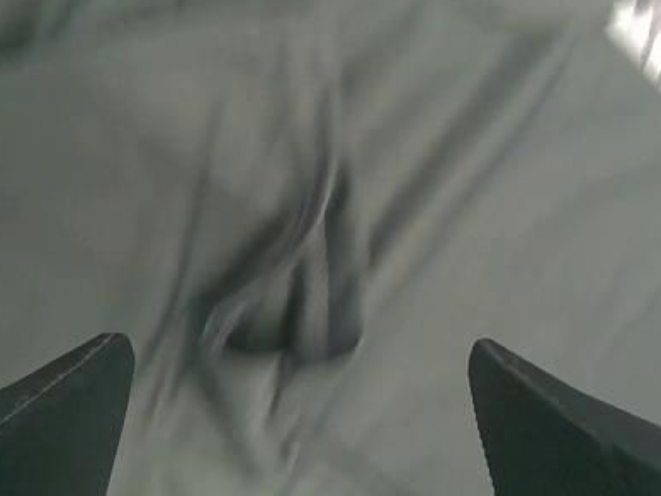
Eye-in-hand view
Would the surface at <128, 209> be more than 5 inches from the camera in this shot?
yes
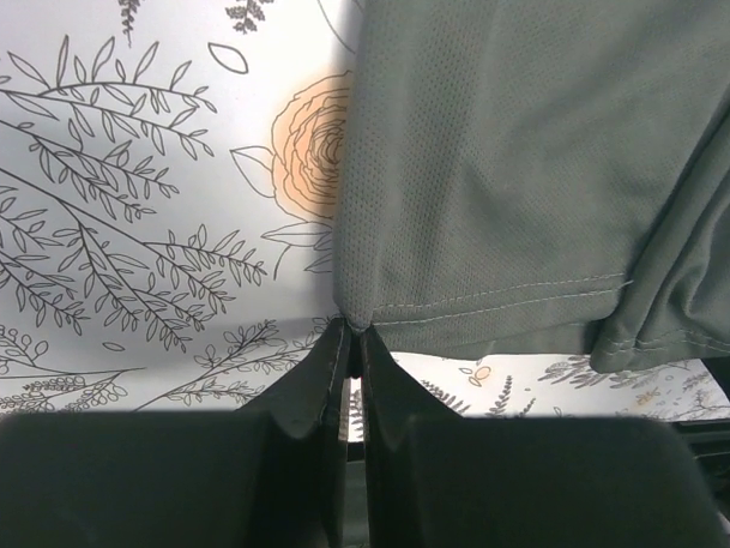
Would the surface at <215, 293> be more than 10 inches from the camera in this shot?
no
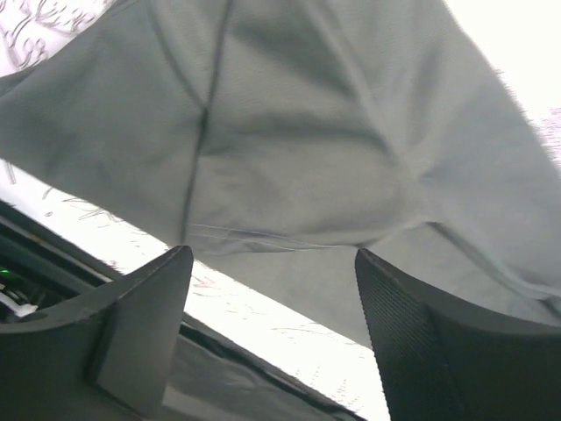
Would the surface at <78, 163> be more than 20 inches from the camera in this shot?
no
